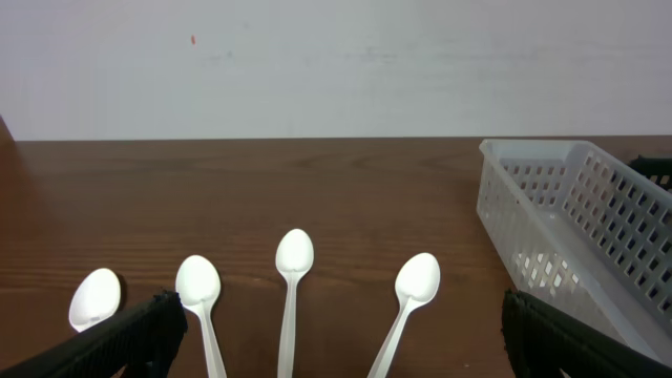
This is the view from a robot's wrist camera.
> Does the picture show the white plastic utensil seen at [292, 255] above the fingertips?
Yes.
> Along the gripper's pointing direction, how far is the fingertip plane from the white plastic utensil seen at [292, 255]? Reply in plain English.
Ignoring sideways offset, the white plastic utensil seen at [292, 255] is ahead of the fingertips along the tool axis by 205 millimeters.
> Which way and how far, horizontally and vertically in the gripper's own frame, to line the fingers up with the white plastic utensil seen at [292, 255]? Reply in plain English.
Aligning the claw with the white plastic utensil seen at [292, 255] in the gripper's own frame takes 46 millimeters left and 135 millimeters down.
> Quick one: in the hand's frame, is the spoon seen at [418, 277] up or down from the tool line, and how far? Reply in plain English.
The up/down move of the end effector in its own frame that lines it up with the spoon seen at [418, 277] is 140 millimeters down.
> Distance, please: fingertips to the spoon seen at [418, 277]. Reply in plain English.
The spoon seen at [418, 277] is located 238 millimeters from the end effector's fingertips.
